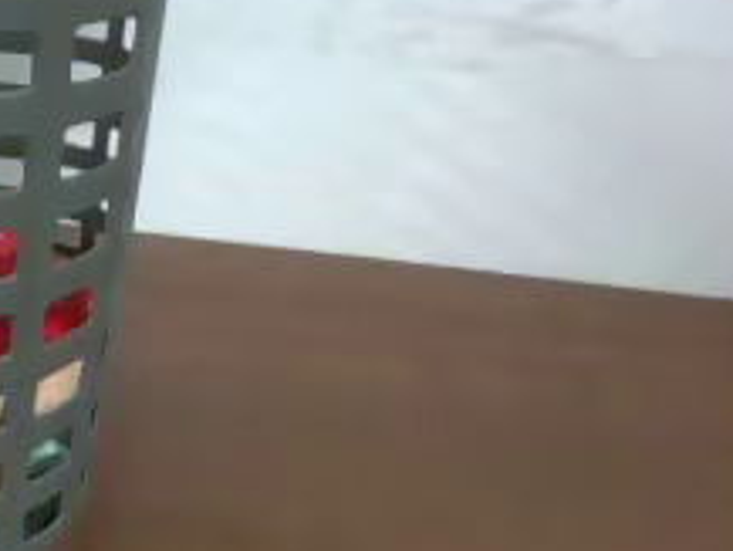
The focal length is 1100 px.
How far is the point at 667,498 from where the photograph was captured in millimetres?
459

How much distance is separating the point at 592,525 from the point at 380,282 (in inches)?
8.29

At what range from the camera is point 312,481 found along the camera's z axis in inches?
16.78

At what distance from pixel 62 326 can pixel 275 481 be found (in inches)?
6.55

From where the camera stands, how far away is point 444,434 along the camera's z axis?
47.4cm

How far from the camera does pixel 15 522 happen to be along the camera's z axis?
287 millimetres

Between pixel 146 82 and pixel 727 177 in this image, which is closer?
pixel 146 82

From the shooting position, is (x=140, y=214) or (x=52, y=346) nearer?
(x=52, y=346)

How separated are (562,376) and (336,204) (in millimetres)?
162

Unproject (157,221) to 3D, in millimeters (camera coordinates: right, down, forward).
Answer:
(-121, -31, 621)

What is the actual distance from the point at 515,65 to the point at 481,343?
14.6 cm

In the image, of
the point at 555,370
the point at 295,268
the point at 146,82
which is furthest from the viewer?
the point at 295,268

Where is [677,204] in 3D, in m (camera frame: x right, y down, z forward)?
(0.163, -0.037, 0.632)

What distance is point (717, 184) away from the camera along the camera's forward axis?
2.059 feet

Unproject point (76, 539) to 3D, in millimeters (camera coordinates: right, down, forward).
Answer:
(-102, 93, 371)

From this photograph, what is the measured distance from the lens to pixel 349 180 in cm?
61.6

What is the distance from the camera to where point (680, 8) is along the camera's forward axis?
1.919 ft

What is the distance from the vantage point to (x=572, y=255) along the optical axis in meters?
0.64

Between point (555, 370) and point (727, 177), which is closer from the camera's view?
point (555, 370)

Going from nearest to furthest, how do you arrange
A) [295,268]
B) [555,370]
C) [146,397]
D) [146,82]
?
[146,82], [146,397], [555,370], [295,268]

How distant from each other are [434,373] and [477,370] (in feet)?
0.08

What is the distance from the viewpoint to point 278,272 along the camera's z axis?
600mm

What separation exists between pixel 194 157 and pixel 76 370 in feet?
1.08
